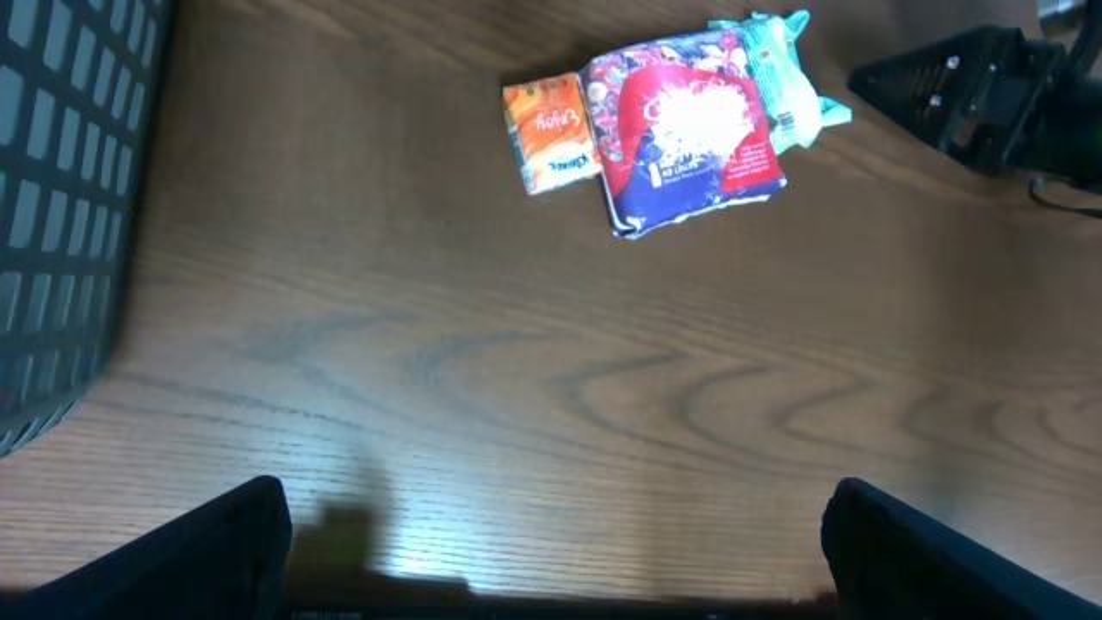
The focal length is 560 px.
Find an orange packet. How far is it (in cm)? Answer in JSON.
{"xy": [544, 105], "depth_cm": 38.5}
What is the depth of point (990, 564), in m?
0.06
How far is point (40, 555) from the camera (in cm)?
34.1
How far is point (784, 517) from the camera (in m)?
0.48
